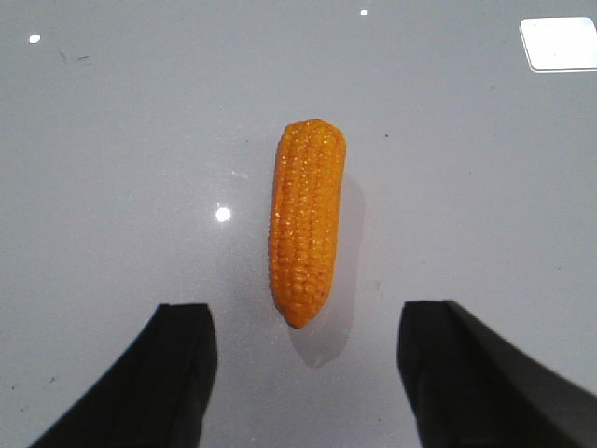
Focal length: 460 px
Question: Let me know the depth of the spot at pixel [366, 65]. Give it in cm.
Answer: 38.4 cm

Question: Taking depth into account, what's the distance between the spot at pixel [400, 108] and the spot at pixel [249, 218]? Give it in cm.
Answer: 14.7 cm

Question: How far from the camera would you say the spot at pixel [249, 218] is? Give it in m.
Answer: 0.318 m

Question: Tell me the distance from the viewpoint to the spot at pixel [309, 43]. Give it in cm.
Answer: 40.3 cm

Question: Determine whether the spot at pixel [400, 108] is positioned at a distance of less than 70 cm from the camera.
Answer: Yes

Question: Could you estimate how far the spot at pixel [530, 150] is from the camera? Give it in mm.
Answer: 328 mm

